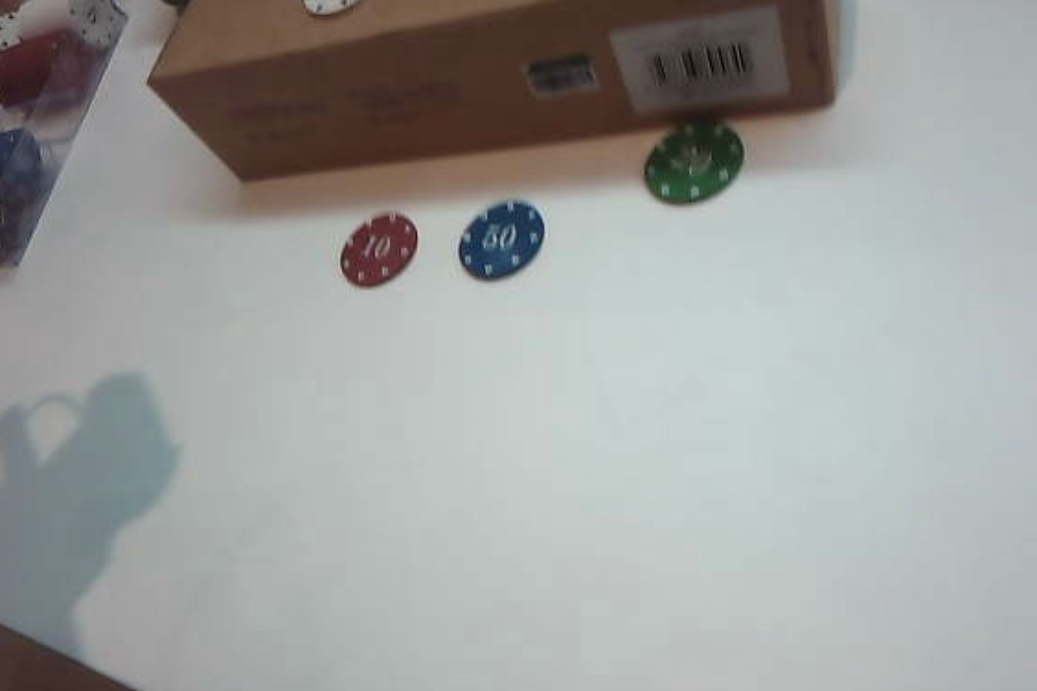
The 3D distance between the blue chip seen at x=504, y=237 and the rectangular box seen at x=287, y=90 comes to 5 in.
